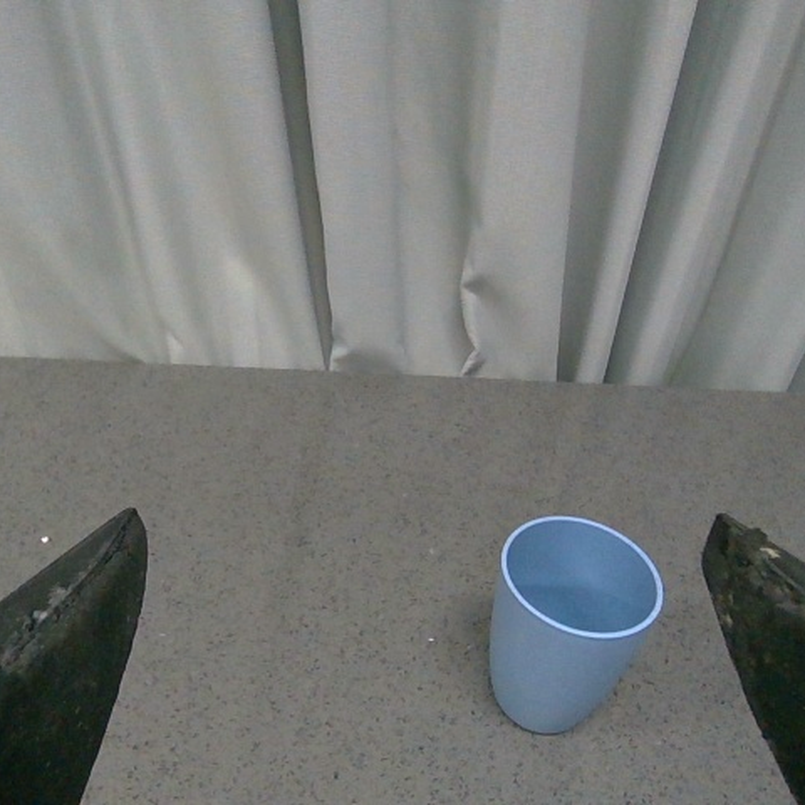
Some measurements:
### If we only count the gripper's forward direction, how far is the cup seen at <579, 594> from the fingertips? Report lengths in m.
0.20 m

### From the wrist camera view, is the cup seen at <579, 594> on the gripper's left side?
no

